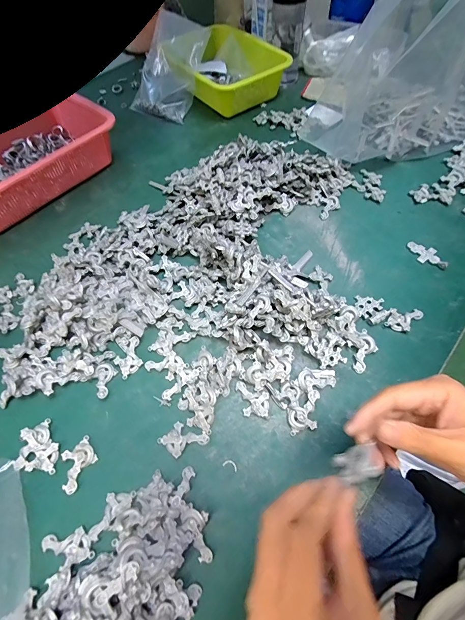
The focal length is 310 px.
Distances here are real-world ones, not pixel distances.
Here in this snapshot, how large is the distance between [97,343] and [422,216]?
0.506 meters

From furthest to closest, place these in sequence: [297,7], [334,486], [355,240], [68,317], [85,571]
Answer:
1. [297,7]
2. [355,240]
3. [68,317]
4. [85,571]
5. [334,486]

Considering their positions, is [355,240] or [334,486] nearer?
[334,486]

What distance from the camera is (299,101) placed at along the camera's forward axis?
0.699 m

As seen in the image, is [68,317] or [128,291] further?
[128,291]

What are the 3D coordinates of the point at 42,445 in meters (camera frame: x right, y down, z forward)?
(-0.199, 0.142, 0.325)

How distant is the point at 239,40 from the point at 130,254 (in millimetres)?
646

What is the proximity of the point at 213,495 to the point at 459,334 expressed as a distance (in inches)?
13.27

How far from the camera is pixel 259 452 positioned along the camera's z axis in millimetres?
319

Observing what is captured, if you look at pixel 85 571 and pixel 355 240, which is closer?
pixel 85 571

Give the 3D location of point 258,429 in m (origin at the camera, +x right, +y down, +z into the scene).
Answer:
(0.028, 0.127, 0.331)

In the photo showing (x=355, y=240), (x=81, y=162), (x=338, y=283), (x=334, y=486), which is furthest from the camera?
(x=81, y=162)

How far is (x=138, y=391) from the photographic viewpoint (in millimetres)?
361

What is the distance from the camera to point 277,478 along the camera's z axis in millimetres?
305

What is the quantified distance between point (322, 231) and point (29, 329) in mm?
424

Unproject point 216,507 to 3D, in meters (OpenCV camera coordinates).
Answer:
(-0.015, 0.189, 0.297)

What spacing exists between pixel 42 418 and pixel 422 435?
36.8cm

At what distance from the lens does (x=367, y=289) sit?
412 millimetres

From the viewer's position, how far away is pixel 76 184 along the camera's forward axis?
567mm

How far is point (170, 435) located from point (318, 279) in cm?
26.6

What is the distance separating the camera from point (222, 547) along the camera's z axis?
28.1cm

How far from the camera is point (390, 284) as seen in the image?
1.371 feet

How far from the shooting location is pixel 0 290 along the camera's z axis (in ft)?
1.439
